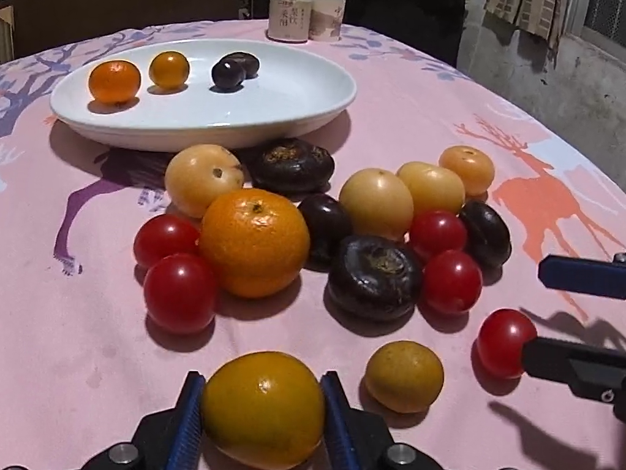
Cutting the photo along a vertical line between the dark fruit at pixel (377, 277) and the large orange at pixel (254, 238), which half, right or left, would the large orange at pixel (254, 238) end up in? left
If the dark fruit at pixel (377, 277) were nudged slightly to the left from the camera's view, would the dark fruit at pixel (377, 277) and the large orange at pixel (254, 238) end up further apart or closer together? closer together
If one arm comes in from the left edge of the photo and another from the right, which arm is nearer to the red tomato at pixel (179, 283), right or left? left
